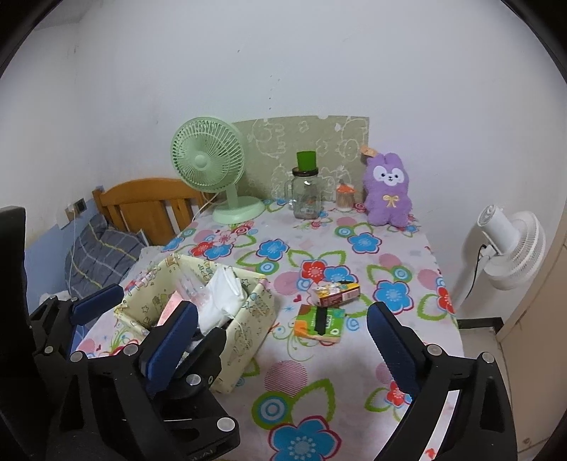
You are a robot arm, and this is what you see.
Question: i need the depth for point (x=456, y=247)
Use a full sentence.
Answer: The camera sees point (x=456, y=247) at a depth of 65.5 centimeters.

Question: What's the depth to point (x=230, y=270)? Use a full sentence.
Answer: The distance between the camera and point (x=230, y=270) comes out to 30.0 centimeters.

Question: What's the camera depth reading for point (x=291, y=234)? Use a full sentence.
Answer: Point (x=291, y=234) lies at roughly 56.3 centimeters from the camera.

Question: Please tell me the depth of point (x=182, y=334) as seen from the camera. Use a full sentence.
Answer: From the viewpoint of this photo, point (x=182, y=334) is 8.8 centimeters away.

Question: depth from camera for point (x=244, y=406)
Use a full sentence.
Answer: The distance between the camera and point (x=244, y=406) comes out to 22.6 centimeters.

